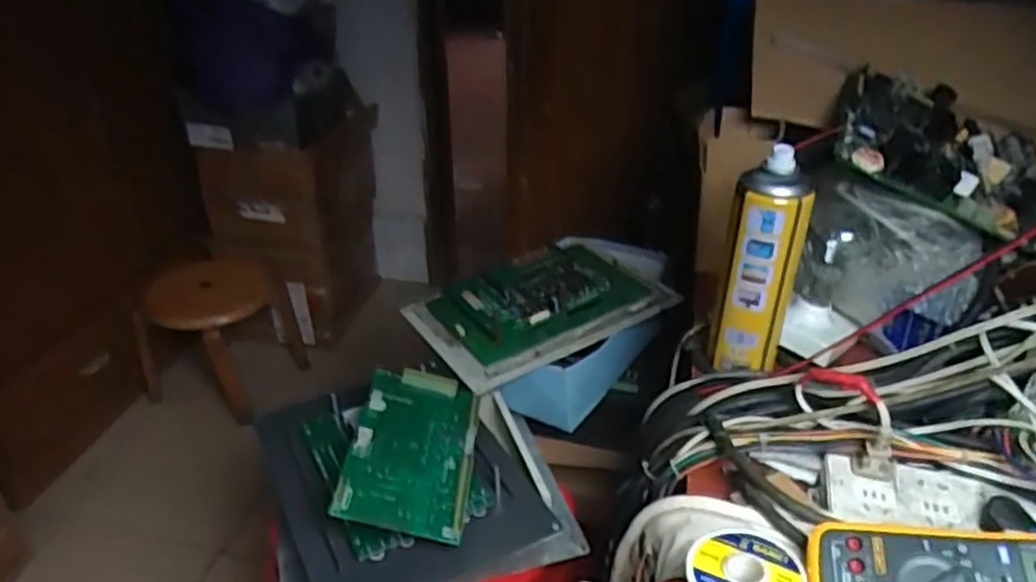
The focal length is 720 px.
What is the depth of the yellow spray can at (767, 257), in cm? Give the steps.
Edge pixels: (783, 143), (743, 368)
Physical span ≈ 20.7 cm
Span in the image = √((783 - 743)² + (368 - 143)²) = 229 px
Distance = focal length · physical span / span in the image = 720 · 20.7 / 229 = 65.1 cm
